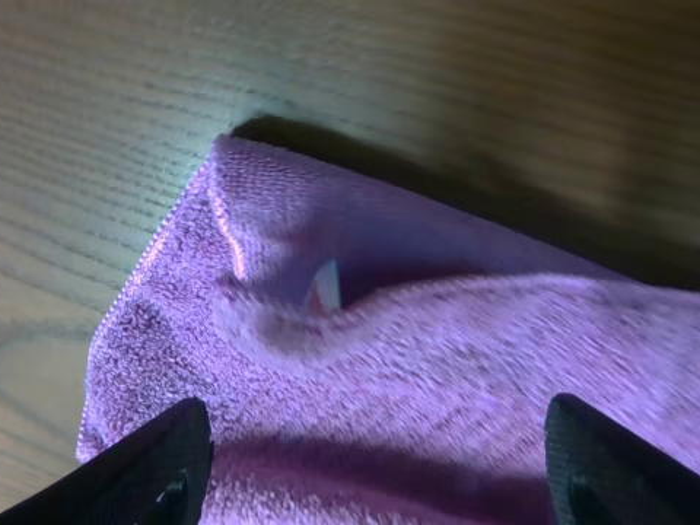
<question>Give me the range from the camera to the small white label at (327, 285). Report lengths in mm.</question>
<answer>139 millimetres</answer>
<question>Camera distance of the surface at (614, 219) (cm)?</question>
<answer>12.0 centimetres</answer>
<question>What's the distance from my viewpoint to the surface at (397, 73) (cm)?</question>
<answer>11.9 centimetres</answer>
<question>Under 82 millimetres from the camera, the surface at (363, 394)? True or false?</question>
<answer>false</answer>
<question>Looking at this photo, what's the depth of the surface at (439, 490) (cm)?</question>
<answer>16.4 centimetres</answer>
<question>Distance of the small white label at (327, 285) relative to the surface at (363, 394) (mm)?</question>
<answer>40 millimetres</answer>
